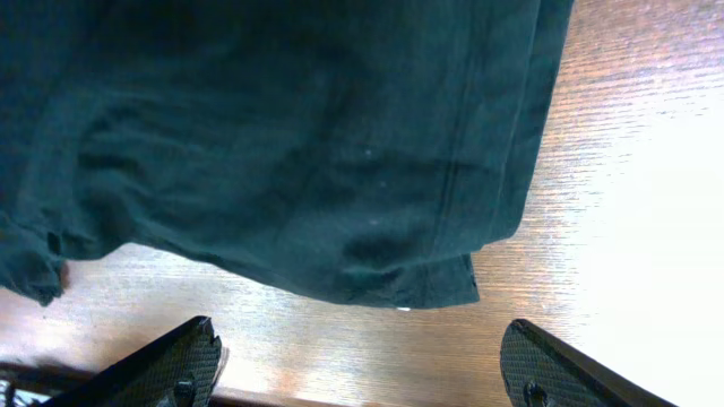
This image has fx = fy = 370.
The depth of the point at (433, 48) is 152 mm.
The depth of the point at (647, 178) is 151 mm.
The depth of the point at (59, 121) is 242 mm.
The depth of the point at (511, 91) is 151 mm.
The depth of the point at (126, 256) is 292 mm.
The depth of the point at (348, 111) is 177 mm.
